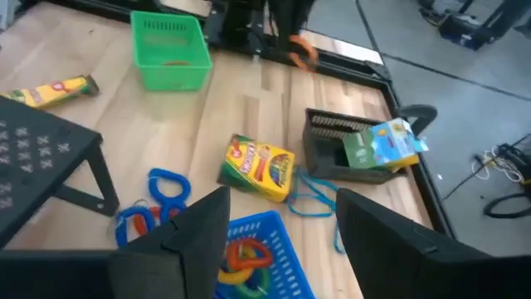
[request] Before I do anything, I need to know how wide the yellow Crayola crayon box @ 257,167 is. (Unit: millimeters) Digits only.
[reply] 95
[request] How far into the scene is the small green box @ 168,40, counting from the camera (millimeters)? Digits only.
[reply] 517
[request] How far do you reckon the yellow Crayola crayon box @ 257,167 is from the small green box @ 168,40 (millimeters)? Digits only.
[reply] 328
